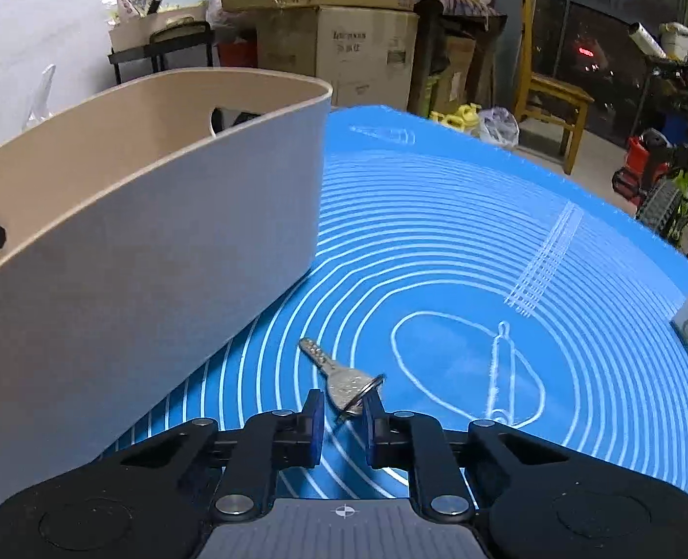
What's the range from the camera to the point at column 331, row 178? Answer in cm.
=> Depth: 34.7 centimeters.
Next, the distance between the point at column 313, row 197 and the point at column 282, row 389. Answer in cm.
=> It's about 10.0 centimeters.
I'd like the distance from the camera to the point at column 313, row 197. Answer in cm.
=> Looks like 18.7 centimeters.
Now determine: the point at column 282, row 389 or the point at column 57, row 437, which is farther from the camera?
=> The point at column 282, row 389 is further.
